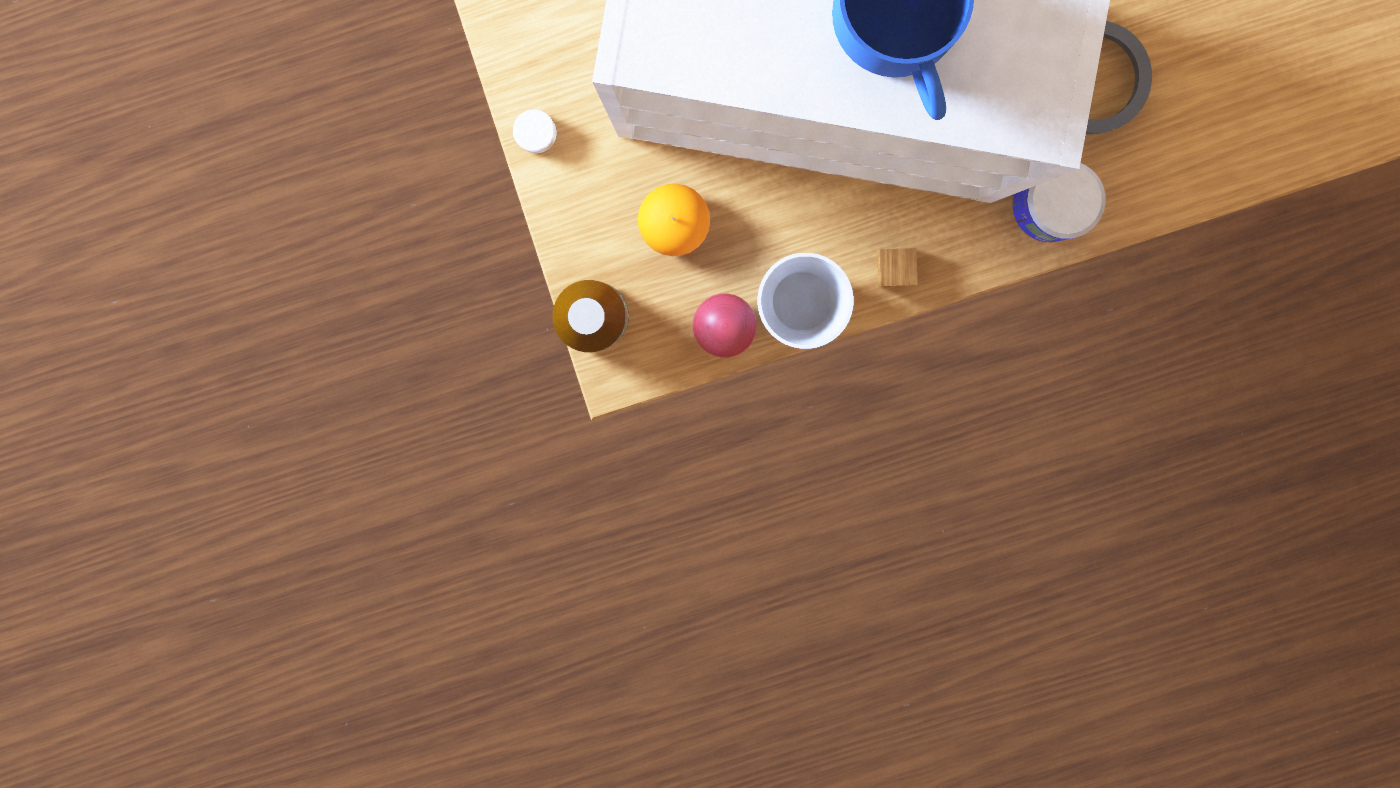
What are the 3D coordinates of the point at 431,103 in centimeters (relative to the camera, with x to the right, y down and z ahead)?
(-31.7, -34.3, 324.8)

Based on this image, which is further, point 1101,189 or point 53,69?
point 53,69

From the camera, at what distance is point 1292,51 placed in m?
2.436

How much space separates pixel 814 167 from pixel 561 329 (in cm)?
28.4

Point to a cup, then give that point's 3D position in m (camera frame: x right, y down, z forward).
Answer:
(805, 300), at (0.094, -0.083, 2.439)

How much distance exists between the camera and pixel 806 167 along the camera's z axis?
7.961 feet

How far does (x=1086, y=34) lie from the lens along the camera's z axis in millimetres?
1862

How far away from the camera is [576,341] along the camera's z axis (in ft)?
7.591

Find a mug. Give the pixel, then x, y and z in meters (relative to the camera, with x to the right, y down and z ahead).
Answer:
(903, 39), at (0.138, -0.240, 1.859)

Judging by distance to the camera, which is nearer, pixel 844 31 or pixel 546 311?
pixel 844 31

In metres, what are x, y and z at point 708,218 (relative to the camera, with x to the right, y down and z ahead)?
(0.007, -0.153, 2.403)

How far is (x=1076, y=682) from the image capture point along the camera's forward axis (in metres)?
3.268

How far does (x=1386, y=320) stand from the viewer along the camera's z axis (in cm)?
325.5

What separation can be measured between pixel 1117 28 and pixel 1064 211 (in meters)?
0.200

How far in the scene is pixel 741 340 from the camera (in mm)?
2395

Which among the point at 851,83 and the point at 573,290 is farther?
the point at 573,290

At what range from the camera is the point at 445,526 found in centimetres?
326.3

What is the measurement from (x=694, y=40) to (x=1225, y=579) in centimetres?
160.3

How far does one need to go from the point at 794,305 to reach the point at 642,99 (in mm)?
432
